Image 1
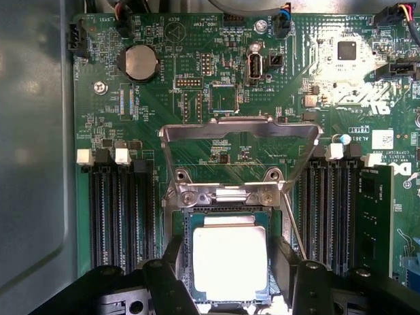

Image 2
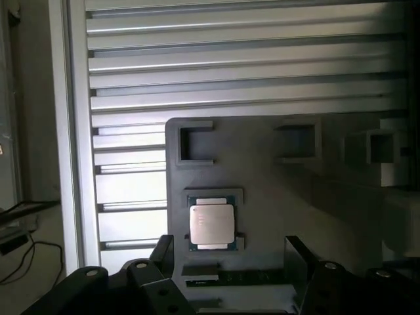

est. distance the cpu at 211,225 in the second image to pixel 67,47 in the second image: 23.3cm
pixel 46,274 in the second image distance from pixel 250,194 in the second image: 121.5cm
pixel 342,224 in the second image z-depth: 25.8cm
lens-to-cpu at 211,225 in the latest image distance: 24.1cm
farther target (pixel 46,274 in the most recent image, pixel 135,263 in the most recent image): pixel 46,274 in the most recent image
